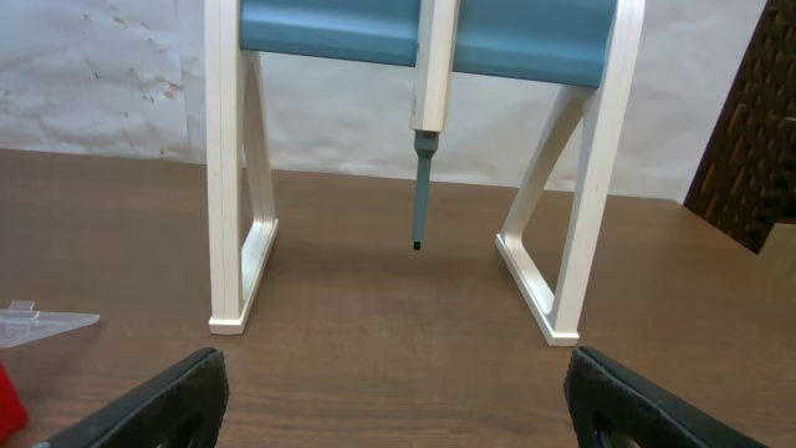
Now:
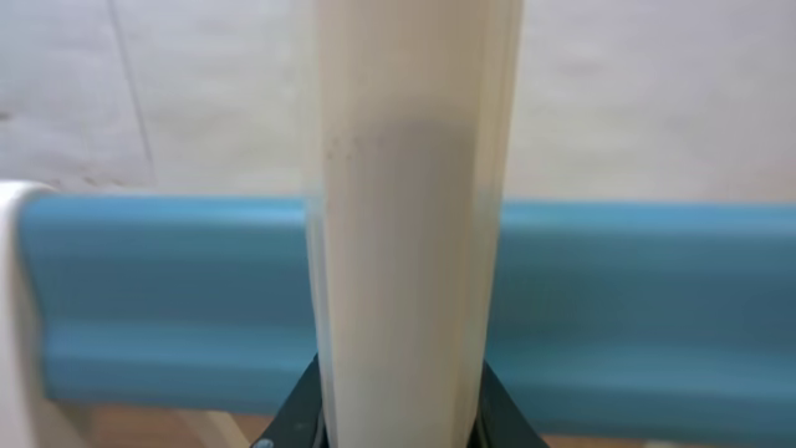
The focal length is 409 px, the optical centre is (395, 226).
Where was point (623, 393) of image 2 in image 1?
[513, 51]
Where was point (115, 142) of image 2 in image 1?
out of view
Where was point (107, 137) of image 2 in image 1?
out of view
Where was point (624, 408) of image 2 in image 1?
[513, 58]
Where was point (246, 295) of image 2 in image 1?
out of view
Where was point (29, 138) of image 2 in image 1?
out of view
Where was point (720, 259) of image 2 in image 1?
out of view
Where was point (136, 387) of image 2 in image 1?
[293, 35]
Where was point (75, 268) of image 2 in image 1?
out of view
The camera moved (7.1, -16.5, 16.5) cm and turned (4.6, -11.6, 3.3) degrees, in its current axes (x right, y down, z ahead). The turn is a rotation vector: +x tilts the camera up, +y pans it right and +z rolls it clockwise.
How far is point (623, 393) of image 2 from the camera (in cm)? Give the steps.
Match in image 1: (513, 51)
Lens distortion: small
Corrected for the turn = (513, 51) rotated by (-4.6, 11.6, -3.3) degrees = (594, 67)
Parallax in y = 67 - 393 = -326 px
Pixels from centre = 67 - 226 = -159 px
Depth = (focal length · move down - pixels from centre · move ahead) / parallax = (409 · (-16.5) - (-159) · 16.5) / (-326) = (-6748.5 - (-2623.5)) / (-326) = -4125 / (-326) = 12.7 cm
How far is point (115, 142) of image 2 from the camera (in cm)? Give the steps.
Match in image 1: out of view, so can't triangulate
Estimated depth ≈ 39.8 cm
